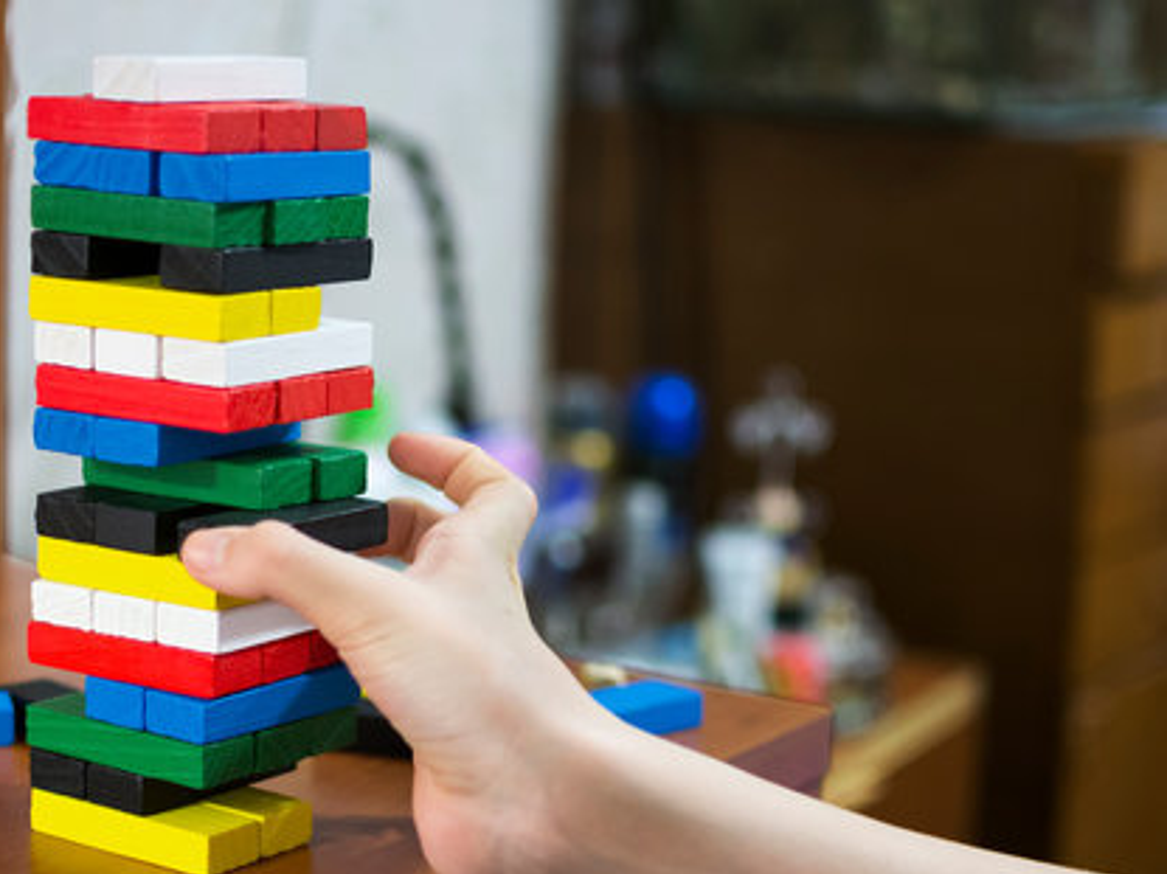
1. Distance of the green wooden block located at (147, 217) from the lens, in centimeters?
92.4
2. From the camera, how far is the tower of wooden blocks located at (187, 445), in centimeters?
93.3
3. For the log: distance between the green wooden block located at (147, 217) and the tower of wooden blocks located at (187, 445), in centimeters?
6.7
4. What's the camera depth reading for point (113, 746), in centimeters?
95.0
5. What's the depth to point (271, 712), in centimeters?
95.0
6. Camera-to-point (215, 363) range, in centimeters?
91.2
